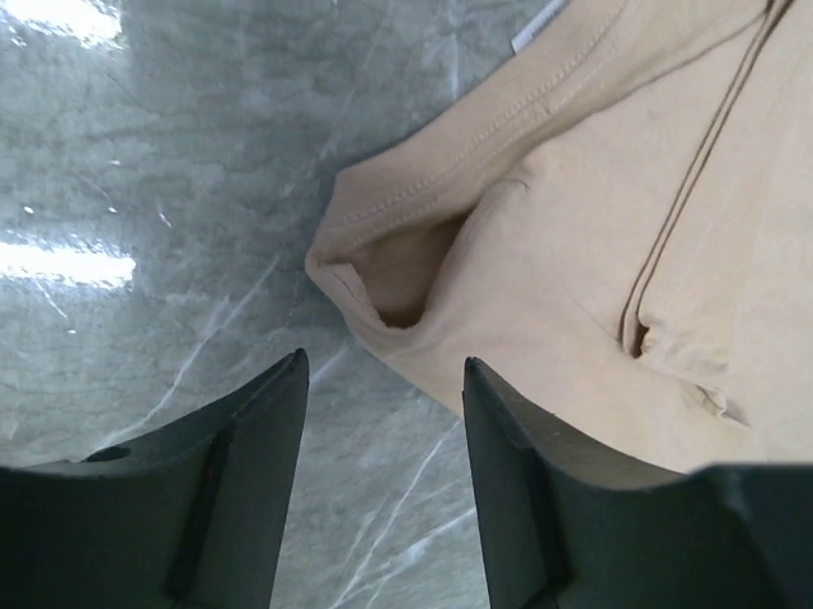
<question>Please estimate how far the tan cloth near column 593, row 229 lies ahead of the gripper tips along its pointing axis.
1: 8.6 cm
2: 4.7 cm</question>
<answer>1: 8.6 cm</answer>
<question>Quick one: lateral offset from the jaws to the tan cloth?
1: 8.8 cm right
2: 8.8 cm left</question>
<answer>1: 8.8 cm right</answer>
